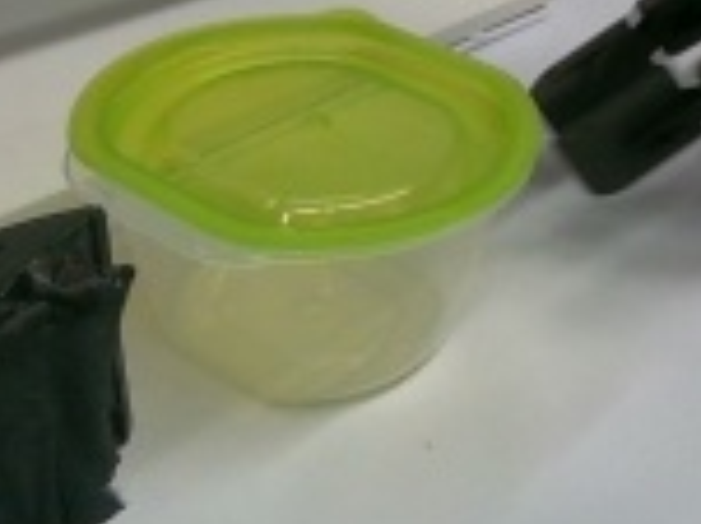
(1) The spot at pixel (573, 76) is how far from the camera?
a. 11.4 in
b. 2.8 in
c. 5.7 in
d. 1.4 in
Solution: a
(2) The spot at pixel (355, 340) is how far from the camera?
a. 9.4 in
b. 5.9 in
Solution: a
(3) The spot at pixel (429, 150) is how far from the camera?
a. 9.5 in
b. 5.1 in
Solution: a
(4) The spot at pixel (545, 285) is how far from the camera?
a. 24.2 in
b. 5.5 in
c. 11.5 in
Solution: c
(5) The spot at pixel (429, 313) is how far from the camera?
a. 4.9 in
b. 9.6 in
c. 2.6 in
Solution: b
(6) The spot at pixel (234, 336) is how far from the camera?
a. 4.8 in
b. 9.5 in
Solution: b
